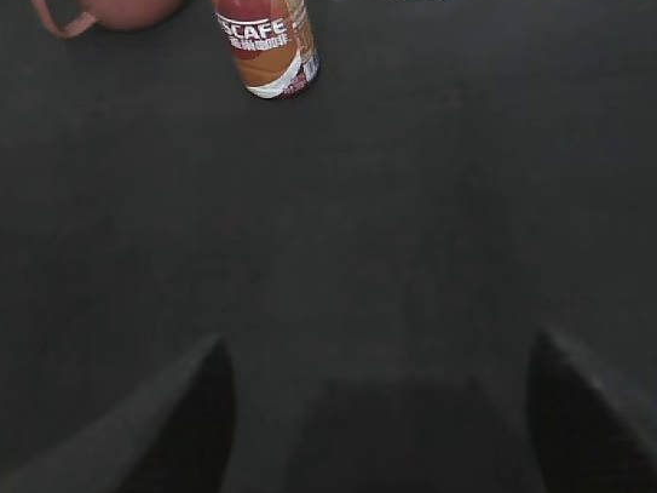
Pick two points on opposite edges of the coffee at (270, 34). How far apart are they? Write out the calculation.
True size ≈ 4.4 cm
Edges: (229, 44), (309, 25)
Apparent size = sqrt((309 - 229)^2 + (44 - 25)^2) = 82 px
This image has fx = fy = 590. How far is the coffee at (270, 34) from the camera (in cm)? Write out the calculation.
Depth = focal length * true size / apparent size = 590 * 4.4 / 82 = 31.7 cm
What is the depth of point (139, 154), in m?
0.344
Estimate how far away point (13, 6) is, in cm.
44.9
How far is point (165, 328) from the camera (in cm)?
27.6
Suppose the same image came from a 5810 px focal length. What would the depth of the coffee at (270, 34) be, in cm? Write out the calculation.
Depth = focal length * true size / apparent size = 5810 * 4.4 / 82 = 311.8 cm
